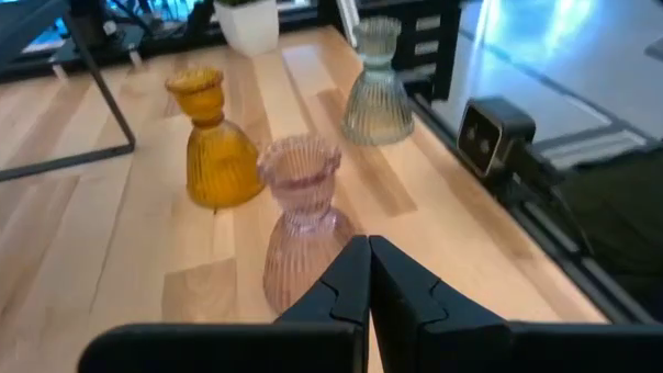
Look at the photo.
How far away does the spot at pixel 192,81 sit from the point where this was shot? Answer: 10.0 in
How far away does the spot at pixel 224,57 sit from the point where this was shot? Answer: 23.5 in
How far away does the spot at pixel 363,178 sit from the point where this was shot? Answer: 12.4 in
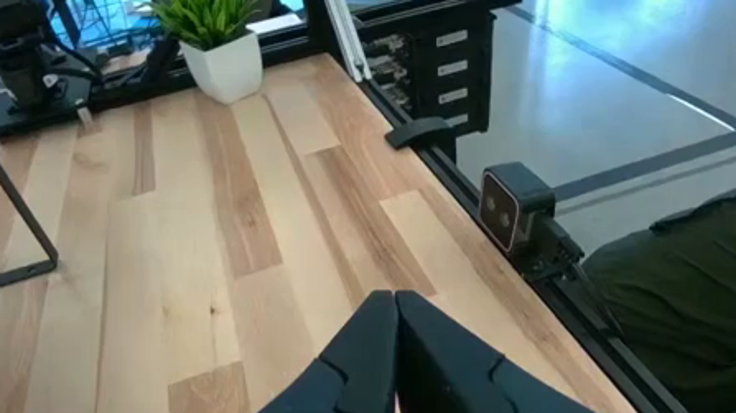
How far away does the spot at pixel 121,385 sit from the point where this was shot? Answer: 13.5 in
How far away does the spot at pixel 567,158 sit from the point where this was shot? Answer: 87.8 in
How far away does the spot at pixel 206,117 sit from the point where this was shot? Answer: 26.1 in
